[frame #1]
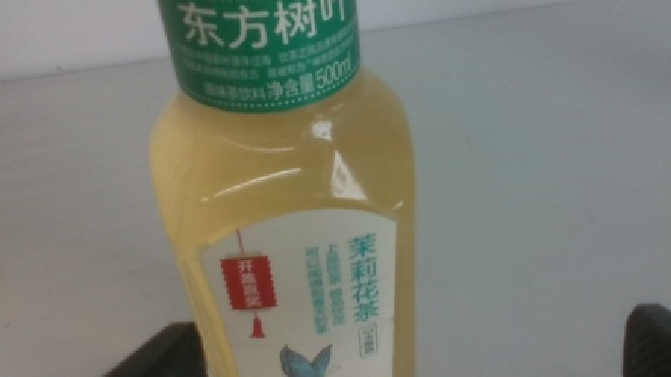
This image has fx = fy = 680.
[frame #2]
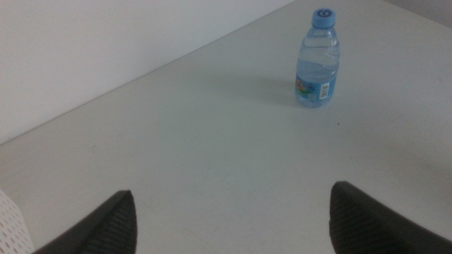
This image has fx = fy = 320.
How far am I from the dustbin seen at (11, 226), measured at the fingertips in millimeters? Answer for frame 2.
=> The dustbin seen at (11, 226) lies roughly 409 mm from the fingertips.
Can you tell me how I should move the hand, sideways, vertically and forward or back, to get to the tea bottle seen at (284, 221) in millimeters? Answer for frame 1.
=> For the tool tip to get to the tea bottle seen at (284, 221), move it 29 mm to the left, 11 mm up and 33 mm forward.
